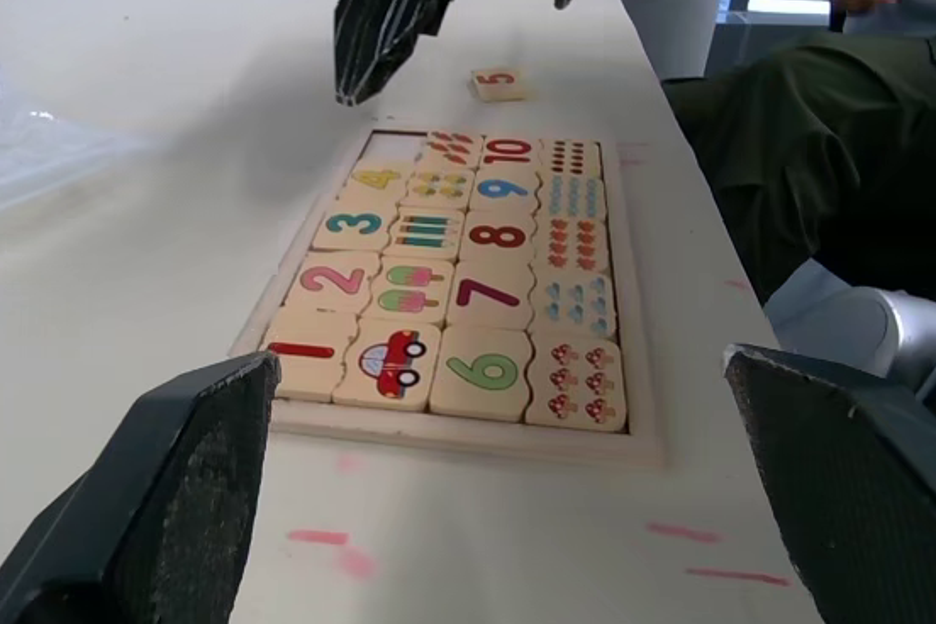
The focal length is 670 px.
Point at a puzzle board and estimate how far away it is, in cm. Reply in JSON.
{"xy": [450, 306], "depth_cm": 22.3}
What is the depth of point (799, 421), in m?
0.08
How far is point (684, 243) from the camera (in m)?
0.26
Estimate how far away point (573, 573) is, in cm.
15.4
